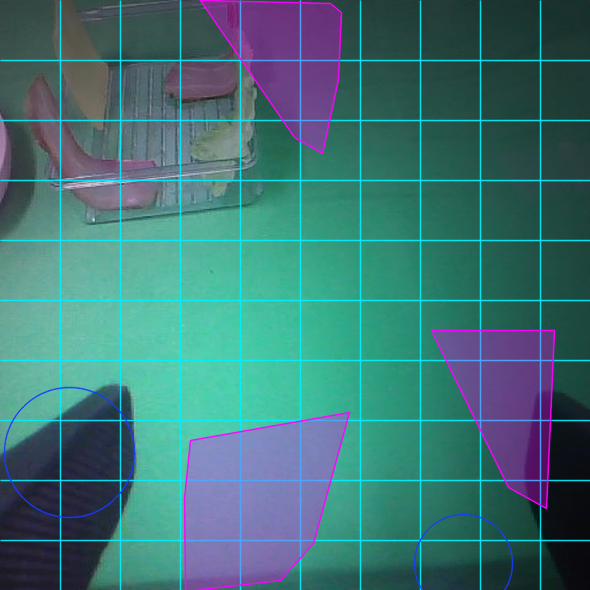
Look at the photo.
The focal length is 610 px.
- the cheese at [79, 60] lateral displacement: Left 7.1 inches.
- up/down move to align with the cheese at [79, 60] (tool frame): Up 2.2 inches.
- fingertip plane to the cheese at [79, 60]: 15.3 inches.
